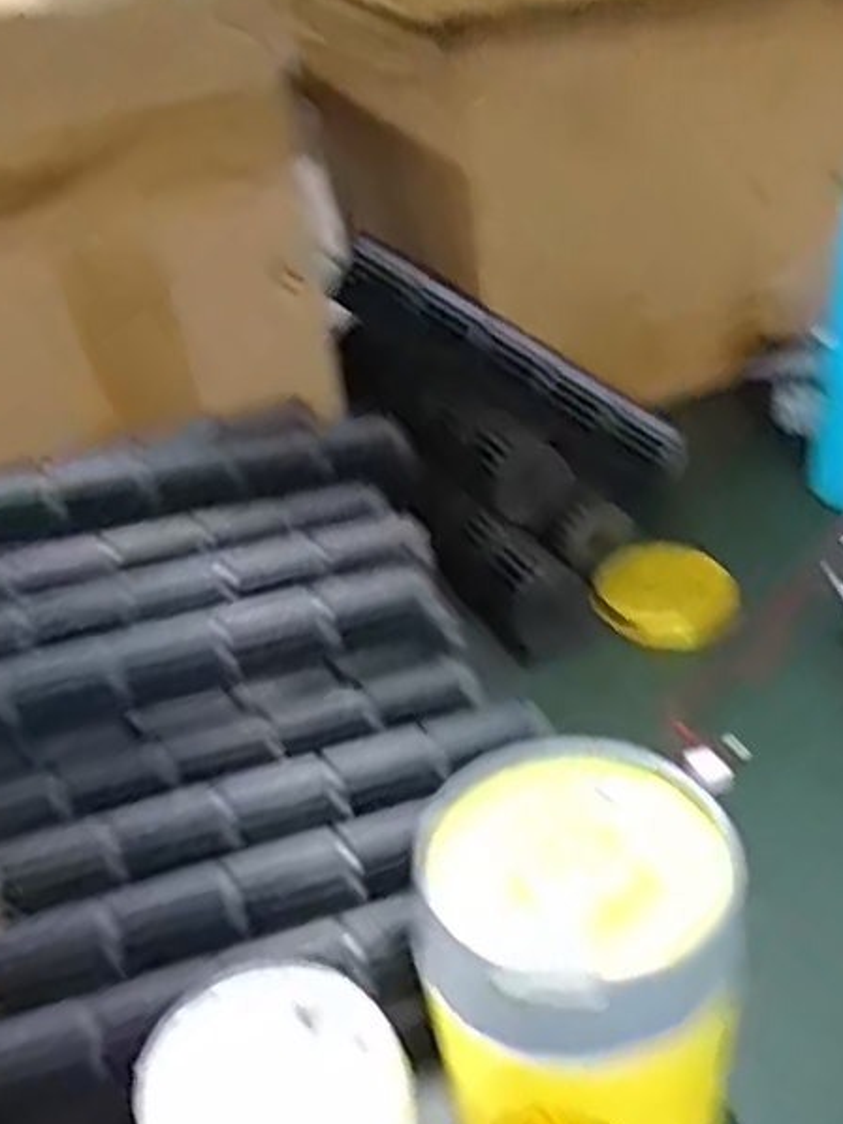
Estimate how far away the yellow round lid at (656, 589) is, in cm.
63.5
